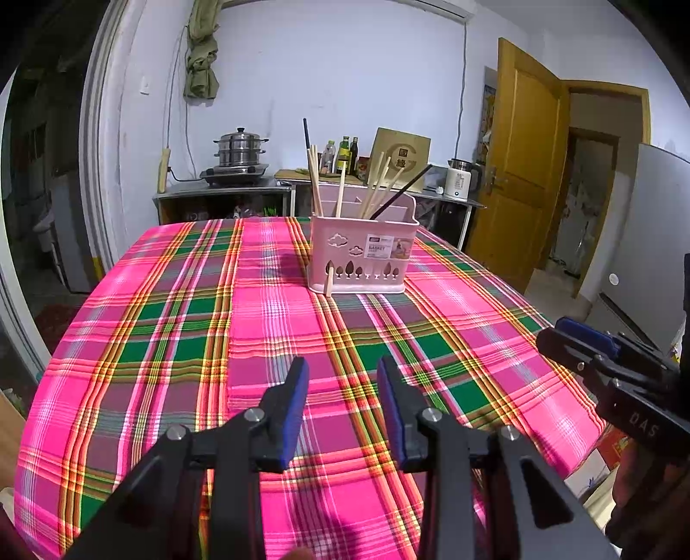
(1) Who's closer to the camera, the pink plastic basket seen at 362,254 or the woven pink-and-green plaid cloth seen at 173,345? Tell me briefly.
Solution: Closer: the woven pink-and-green plaid cloth
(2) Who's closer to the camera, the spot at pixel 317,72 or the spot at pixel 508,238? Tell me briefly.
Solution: Closer: the spot at pixel 317,72
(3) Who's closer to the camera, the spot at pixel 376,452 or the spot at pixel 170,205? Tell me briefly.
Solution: Closer: the spot at pixel 376,452
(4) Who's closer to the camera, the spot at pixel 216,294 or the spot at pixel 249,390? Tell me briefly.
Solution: Closer: the spot at pixel 249,390
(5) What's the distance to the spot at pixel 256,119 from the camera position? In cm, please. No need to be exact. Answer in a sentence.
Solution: It's about 133 centimetres away.
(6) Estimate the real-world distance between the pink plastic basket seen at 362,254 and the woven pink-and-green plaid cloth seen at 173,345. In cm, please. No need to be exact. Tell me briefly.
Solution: approx 27 centimetres
